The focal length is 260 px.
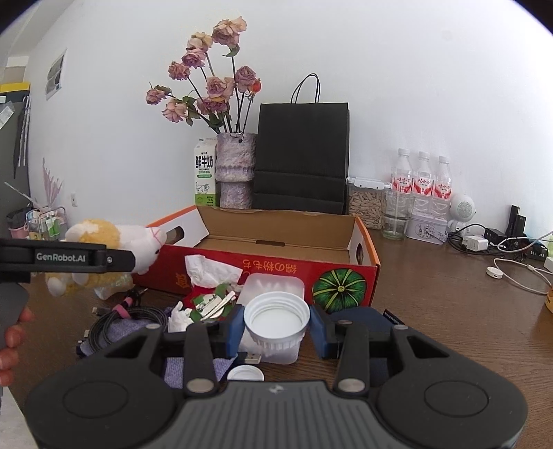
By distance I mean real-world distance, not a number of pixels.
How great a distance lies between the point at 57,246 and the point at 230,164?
25.24 inches

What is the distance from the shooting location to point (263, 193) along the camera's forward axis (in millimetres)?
714

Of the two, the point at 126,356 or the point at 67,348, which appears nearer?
the point at 126,356

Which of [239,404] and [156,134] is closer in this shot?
[239,404]

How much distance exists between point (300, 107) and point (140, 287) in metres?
0.58

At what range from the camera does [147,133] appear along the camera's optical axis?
3.021ft

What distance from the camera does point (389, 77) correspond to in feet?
1.90

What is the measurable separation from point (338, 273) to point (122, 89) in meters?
1.30

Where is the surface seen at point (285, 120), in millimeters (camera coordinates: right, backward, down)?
(22, -635, -351)

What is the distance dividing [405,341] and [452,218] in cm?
71.5

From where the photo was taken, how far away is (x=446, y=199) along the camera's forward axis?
0.59 metres

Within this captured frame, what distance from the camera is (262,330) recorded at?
4.95 inches

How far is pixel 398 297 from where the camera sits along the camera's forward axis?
334 millimetres

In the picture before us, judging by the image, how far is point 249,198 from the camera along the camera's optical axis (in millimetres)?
780

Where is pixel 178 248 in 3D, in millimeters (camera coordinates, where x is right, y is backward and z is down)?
(-117, -290, -1)

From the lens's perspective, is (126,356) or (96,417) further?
(126,356)

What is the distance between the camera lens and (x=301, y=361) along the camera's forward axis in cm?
22.4

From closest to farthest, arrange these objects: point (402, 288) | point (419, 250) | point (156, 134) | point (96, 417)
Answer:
point (96, 417) → point (402, 288) → point (419, 250) → point (156, 134)

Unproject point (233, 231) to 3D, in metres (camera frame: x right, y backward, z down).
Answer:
(-0.088, -0.520, -0.037)

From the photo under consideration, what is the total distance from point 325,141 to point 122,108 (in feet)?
3.28

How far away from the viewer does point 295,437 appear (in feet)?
0.13

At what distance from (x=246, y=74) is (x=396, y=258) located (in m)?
0.57

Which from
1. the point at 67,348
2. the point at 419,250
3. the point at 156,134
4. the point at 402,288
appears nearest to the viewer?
the point at 67,348
